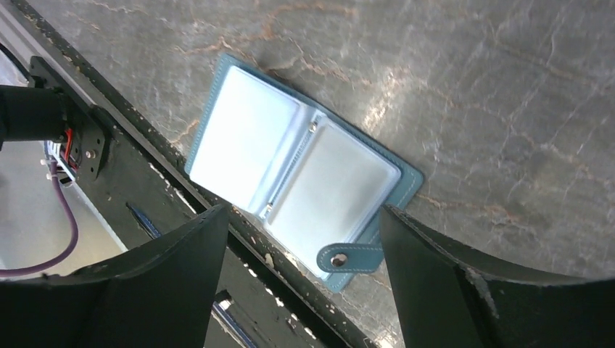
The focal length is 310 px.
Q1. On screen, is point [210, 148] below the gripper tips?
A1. No

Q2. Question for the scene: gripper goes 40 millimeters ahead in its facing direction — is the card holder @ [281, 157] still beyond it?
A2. Yes

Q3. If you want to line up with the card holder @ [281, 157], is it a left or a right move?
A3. left

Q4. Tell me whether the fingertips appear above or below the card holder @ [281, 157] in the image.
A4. Below

